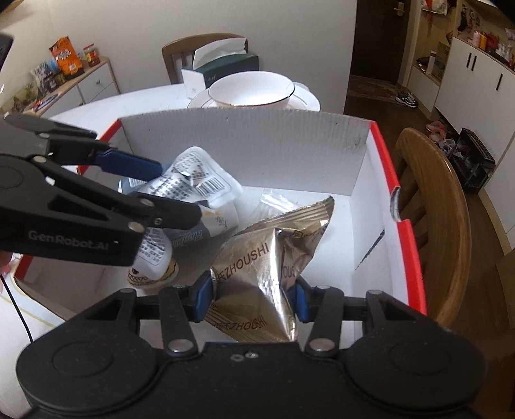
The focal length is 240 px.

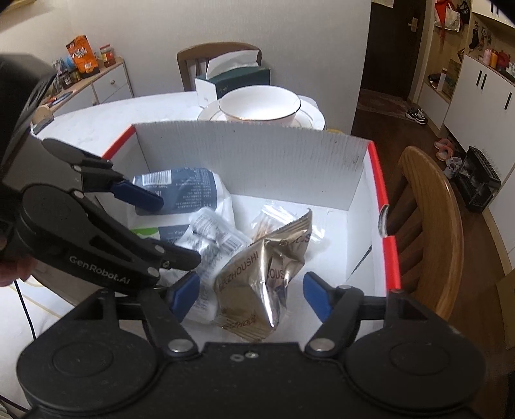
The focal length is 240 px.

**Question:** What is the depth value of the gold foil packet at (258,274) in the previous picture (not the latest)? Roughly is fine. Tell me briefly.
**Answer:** 4 inches.

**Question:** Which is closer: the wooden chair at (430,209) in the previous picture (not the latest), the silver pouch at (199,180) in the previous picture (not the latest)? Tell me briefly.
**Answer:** The silver pouch is closer to the camera.

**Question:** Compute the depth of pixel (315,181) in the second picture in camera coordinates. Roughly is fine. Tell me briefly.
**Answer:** The depth is 10 inches.

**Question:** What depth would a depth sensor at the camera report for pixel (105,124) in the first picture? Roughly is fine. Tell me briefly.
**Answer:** 18 inches, roughly.

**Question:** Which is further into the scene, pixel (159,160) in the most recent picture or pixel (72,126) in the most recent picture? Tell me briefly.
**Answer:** Pixel (72,126) in the most recent picture, it's more distant.

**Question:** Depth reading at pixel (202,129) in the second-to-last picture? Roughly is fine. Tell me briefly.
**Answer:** 9 inches.

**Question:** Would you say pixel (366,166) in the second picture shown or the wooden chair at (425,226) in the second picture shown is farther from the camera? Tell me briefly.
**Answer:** The wooden chair at (425,226) in the second picture shown is deeper.

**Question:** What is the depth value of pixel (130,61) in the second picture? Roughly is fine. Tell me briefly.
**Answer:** 40 inches, roughly.

